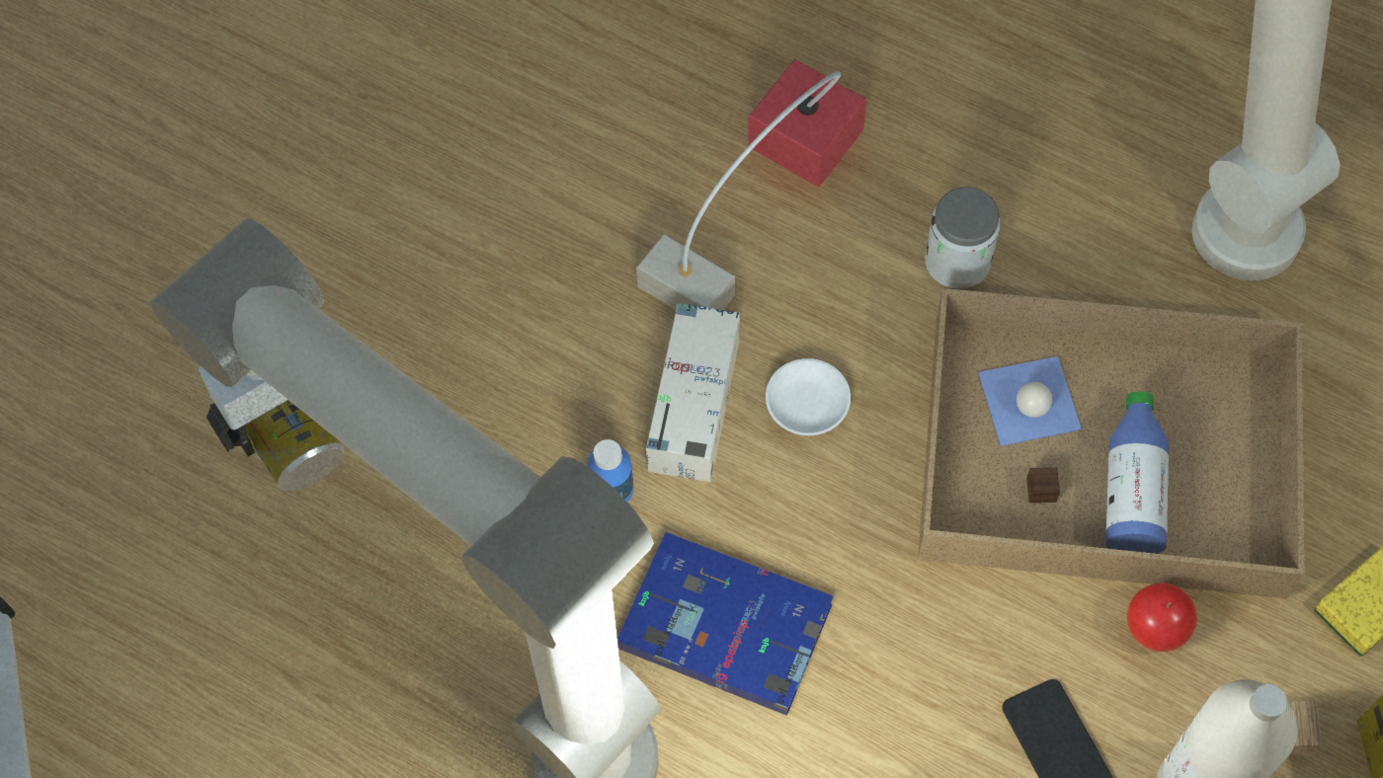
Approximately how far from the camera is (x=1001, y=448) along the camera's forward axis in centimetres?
226.4

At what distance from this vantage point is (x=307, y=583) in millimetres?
2213

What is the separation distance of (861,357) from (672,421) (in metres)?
0.251

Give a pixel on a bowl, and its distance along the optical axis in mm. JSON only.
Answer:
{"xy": [808, 397], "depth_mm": 2295}

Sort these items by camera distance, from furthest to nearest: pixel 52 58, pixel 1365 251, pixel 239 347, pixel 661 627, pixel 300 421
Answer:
pixel 52 58
pixel 1365 251
pixel 661 627
pixel 300 421
pixel 239 347

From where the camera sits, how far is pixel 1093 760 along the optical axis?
2.103 meters

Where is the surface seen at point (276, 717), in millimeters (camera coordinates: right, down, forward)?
(-443, 350, 2148)

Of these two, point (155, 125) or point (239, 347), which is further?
point (155, 125)

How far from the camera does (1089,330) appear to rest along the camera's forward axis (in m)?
2.307

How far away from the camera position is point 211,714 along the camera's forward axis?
7.057 feet

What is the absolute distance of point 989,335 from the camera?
2326 mm

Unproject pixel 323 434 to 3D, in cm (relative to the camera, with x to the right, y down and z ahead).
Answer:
(-36.0, 4.5, 197.3)

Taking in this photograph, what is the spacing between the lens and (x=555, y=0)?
2.546 metres

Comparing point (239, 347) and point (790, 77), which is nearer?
point (239, 347)

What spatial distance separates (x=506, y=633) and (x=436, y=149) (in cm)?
62.8

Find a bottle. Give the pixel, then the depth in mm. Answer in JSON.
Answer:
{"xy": [1138, 480], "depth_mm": 2175}

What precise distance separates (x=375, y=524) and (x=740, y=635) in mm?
429

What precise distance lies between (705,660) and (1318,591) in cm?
67.0

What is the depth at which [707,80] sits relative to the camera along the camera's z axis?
8.167 ft
